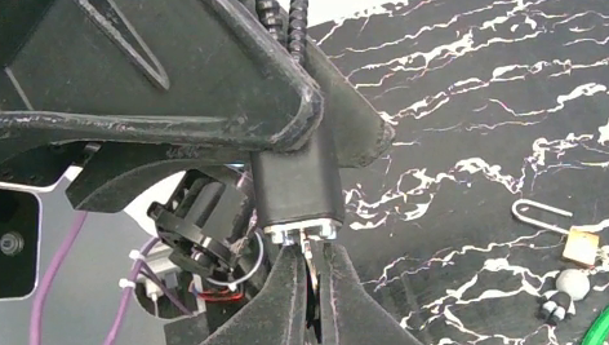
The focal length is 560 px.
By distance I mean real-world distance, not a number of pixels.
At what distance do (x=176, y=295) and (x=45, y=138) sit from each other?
42.3 centimetres

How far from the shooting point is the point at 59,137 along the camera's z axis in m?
0.136

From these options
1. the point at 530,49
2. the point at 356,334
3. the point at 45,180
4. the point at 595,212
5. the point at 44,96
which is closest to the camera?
the point at 356,334

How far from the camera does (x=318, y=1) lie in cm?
69.9

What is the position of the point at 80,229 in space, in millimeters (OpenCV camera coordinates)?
(-237, 60, 598)

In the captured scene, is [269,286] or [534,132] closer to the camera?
[269,286]

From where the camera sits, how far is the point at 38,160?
183 mm

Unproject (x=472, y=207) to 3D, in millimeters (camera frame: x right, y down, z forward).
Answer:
(162, 34, 533)

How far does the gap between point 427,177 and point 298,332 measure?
489 millimetres

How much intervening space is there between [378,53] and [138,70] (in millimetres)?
549

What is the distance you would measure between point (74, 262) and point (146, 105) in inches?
19.96

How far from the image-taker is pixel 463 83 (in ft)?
1.995

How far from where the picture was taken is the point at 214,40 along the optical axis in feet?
0.386

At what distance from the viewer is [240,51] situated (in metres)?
0.115

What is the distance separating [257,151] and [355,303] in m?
0.039

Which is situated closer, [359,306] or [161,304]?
[359,306]

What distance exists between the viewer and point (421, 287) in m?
0.504

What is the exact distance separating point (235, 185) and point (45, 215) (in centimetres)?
29.3

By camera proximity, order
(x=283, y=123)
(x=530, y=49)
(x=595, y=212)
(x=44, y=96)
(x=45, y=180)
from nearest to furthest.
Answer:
1. (x=283, y=123)
2. (x=44, y=96)
3. (x=45, y=180)
4. (x=595, y=212)
5. (x=530, y=49)

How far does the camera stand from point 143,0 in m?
0.126

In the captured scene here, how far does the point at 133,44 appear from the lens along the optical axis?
12.6 centimetres

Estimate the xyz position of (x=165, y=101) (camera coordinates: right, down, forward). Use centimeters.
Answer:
(-3.0, -1.5, 12.4)

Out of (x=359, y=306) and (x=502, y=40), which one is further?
(x=502, y=40)
